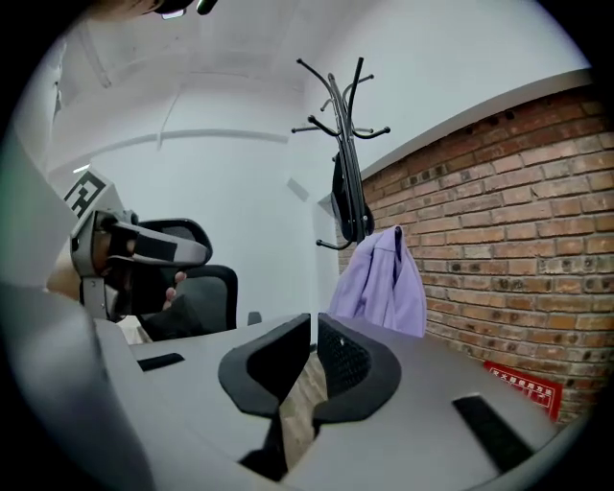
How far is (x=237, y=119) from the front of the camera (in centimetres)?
103.5

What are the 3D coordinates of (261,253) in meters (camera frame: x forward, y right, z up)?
(1.105, -0.407, -0.078)

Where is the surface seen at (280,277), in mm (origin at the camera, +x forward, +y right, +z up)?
(1143, -263, -275)

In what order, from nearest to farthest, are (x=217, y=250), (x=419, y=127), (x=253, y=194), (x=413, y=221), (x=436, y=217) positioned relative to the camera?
(x=419, y=127) < (x=436, y=217) < (x=413, y=221) < (x=217, y=250) < (x=253, y=194)

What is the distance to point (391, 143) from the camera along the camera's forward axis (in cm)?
50.8

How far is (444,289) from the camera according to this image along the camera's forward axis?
46.9 centimetres

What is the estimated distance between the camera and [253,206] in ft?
3.65

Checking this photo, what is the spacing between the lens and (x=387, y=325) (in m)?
0.22

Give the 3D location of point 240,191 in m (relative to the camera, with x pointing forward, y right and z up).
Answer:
(1.078, -0.596, 0.432)

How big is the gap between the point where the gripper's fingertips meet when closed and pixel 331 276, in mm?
1114

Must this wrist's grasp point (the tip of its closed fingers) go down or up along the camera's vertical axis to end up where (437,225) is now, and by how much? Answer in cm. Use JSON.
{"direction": "up", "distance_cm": 12.9}

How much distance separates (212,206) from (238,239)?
0.34 metres

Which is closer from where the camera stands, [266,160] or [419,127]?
[419,127]

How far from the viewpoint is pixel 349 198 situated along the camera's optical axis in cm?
38.6

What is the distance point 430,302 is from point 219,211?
1.45 m

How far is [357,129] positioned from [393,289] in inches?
21.10

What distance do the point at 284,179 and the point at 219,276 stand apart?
41.81 inches

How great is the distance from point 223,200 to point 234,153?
455 mm

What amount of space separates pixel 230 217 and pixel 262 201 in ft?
0.94

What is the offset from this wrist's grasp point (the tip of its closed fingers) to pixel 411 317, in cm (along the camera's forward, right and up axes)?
(10.6, 18.2, -7.9)

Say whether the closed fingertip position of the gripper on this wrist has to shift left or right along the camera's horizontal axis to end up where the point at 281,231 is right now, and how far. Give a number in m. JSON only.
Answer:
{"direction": "left", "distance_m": 0.254}

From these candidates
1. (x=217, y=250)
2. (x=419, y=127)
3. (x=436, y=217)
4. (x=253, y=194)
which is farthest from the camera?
(x=253, y=194)

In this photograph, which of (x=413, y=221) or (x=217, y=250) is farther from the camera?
(x=217, y=250)

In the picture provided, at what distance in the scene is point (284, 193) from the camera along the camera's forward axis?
122.2cm

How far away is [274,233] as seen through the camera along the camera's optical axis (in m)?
1.16

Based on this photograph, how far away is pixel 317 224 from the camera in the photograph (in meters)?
1.18

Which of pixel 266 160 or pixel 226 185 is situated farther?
pixel 266 160
